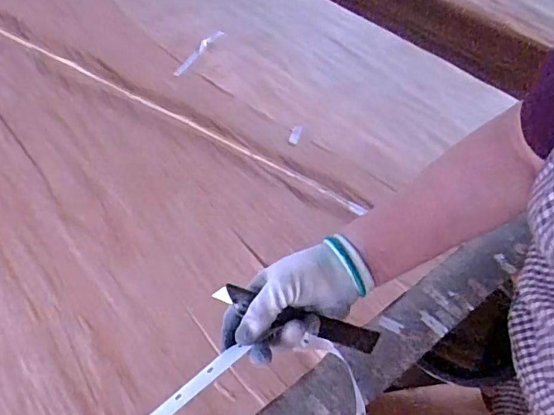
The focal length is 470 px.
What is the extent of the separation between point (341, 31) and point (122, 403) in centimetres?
112.7

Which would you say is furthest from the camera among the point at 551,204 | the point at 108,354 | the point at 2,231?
the point at 2,231

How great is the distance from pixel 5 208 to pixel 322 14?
3.587 ft

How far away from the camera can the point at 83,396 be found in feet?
1.55

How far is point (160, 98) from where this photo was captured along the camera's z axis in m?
0.90

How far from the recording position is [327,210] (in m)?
0.68

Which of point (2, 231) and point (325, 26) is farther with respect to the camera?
point (325, 26)

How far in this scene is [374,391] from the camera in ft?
1.62

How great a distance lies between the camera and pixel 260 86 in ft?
3.12

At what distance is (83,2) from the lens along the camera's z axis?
1.31 meters

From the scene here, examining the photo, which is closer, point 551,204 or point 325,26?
point 551,204

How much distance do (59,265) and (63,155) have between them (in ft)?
0.76

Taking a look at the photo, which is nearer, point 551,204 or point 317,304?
point 551,204

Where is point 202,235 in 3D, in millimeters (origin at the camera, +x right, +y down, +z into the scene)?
(-103, 38, 646)

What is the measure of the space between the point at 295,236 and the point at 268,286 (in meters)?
0.24

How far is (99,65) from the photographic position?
0.97 meters

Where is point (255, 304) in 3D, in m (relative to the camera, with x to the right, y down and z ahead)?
(-0.019, 0.085, 0.409)

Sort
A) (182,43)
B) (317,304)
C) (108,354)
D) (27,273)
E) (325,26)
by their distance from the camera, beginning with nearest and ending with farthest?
(317,304), (108,354), (27,273), (182,43), (325,26)

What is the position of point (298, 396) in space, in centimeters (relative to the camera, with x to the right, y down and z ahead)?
(2.3, 19.5, 48.4)

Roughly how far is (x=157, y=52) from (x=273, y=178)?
527mm

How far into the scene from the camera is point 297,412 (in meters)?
0.47

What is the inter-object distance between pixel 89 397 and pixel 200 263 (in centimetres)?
20.4

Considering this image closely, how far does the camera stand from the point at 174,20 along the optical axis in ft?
4.01
